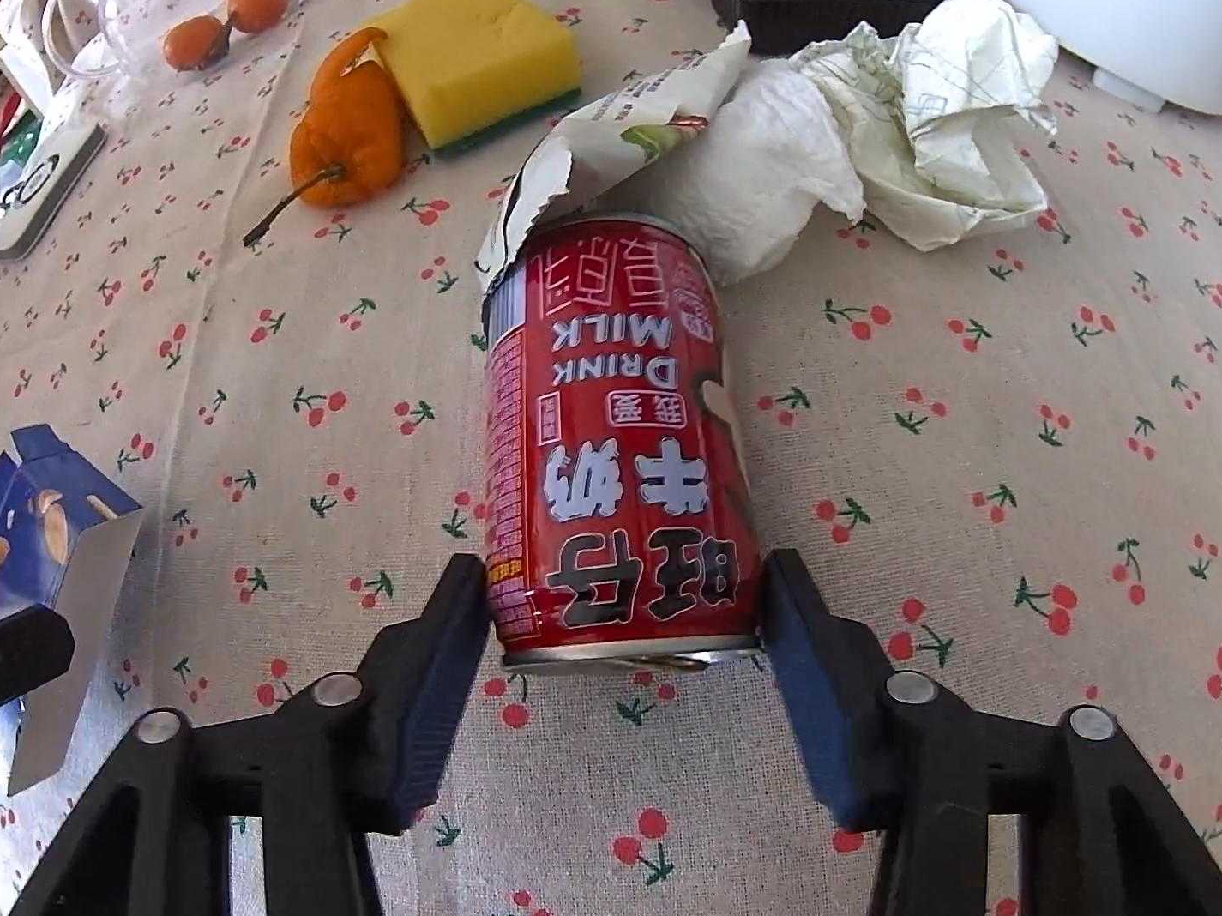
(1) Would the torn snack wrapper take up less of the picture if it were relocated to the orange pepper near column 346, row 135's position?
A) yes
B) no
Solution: A)
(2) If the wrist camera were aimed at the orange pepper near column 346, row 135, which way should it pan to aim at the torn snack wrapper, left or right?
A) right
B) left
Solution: A)
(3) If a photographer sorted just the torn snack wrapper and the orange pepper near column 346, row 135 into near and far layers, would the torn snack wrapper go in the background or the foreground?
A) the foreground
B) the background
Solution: A)
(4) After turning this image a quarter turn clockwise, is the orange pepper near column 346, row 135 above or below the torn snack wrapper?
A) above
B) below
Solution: A)
